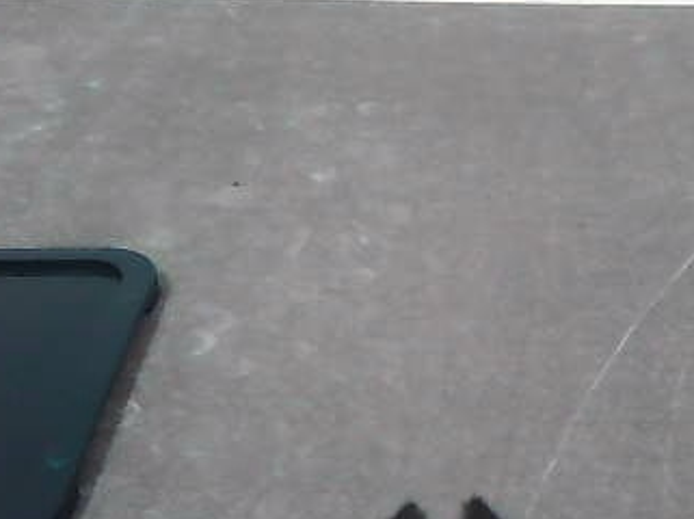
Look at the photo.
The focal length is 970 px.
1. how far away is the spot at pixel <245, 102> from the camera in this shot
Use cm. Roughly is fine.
approximately 55 cm
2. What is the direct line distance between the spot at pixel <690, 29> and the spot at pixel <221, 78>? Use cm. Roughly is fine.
approximately 32 cm
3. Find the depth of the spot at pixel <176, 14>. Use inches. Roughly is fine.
approximately 27 in
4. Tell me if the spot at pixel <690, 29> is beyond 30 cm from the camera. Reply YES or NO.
YES
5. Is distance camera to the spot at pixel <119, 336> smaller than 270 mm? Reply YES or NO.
NO
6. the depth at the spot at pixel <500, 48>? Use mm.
approximately 620 mm
